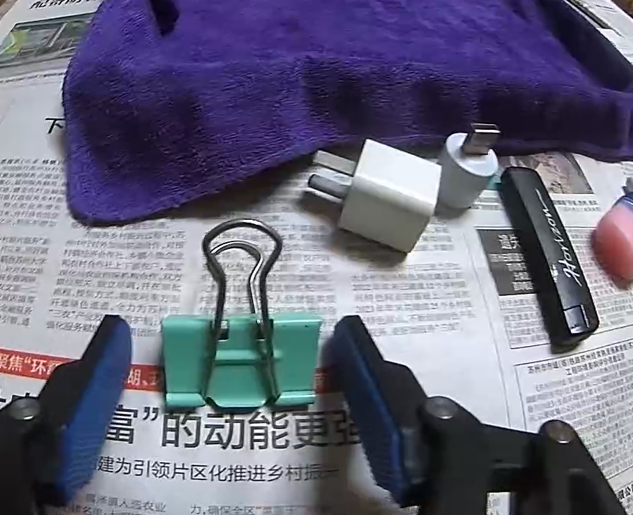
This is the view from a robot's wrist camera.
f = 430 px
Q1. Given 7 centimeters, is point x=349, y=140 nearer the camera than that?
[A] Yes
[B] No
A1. B

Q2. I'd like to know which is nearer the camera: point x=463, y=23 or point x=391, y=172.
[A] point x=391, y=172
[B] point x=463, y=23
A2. A

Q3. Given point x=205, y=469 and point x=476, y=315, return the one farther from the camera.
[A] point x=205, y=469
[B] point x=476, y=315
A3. B

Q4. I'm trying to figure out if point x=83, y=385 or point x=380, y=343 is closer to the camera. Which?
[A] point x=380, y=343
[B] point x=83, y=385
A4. B

